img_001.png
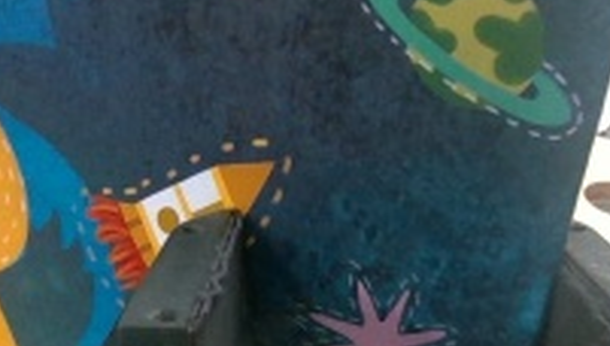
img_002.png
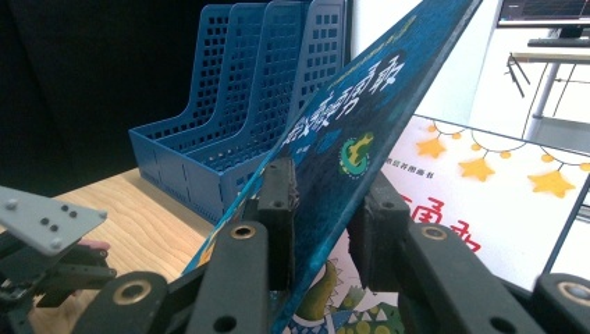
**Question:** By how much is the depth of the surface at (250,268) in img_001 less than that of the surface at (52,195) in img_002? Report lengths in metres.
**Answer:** 0.945 m

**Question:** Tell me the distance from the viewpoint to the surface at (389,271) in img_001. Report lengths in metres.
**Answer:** 0.086 m

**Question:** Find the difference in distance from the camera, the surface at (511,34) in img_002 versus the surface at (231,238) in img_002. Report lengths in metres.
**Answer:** 1.351 m

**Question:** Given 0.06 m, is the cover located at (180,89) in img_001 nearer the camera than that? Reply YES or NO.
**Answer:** NO

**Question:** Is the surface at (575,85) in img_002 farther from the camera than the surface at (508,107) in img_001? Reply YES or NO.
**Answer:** YES

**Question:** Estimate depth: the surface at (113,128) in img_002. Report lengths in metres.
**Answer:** 1.138 m

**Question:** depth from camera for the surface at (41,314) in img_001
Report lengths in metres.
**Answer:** 0.133 m

